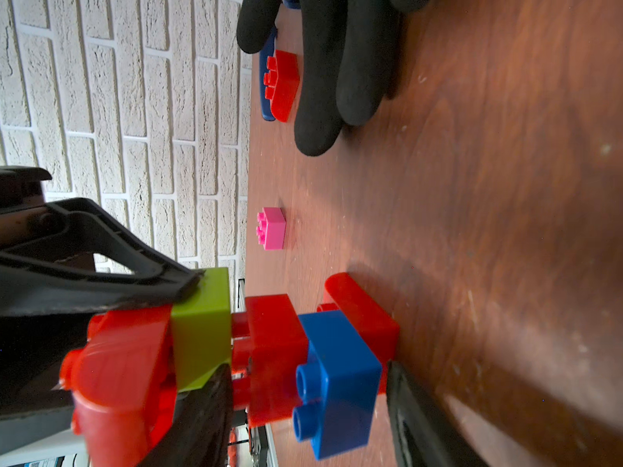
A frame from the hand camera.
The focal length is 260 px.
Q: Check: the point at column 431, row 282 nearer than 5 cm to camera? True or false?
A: false
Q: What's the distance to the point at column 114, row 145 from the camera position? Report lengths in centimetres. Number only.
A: 52.9
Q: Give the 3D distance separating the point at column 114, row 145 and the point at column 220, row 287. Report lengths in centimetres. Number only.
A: 58.3
